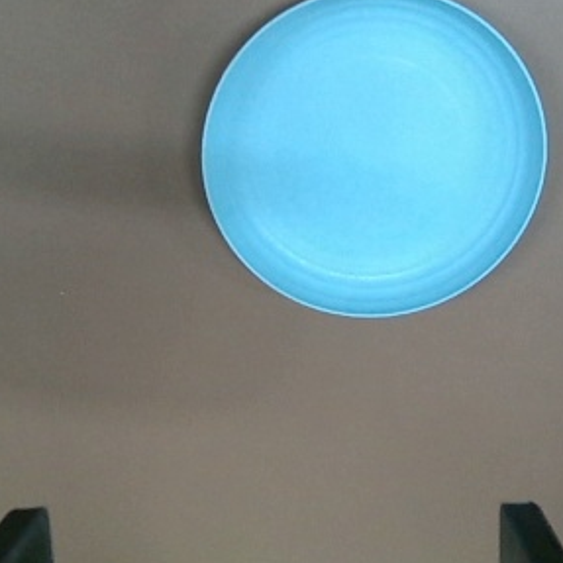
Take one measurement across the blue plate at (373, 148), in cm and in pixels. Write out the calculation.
True size ~ 20.3 cm
Edges: (201, 152), (548, 152)
Apparent size = 548 - 201 = 347 px
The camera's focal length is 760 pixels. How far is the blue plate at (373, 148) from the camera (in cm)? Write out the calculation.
Depth = focal length * true size / apparent size = 760 * 20.3 / 347 = 44.5 cm
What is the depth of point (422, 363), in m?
0.514
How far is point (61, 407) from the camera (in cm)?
52.8
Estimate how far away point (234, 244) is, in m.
0.460
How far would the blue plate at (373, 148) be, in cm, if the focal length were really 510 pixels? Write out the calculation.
Depth = focal length * true size / apparent size = 510 * 20.3 / 347 = 29.8 cm
